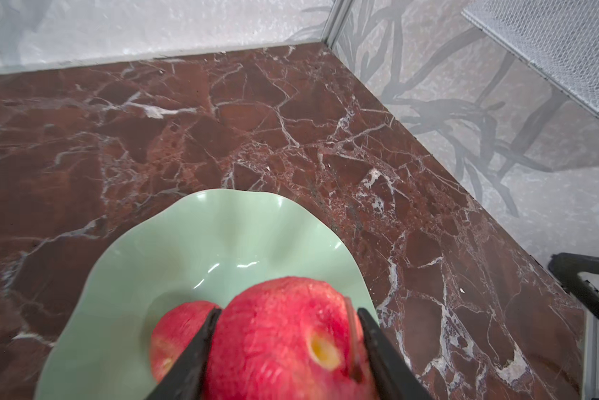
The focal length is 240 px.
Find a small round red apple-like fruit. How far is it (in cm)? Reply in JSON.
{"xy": [289, 350], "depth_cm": 6.7}
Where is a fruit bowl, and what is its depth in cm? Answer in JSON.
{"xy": [229, 239], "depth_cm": 23.6}
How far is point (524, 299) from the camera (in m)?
0.368
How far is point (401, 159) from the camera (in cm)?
45.2
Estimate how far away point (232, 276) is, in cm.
24.0
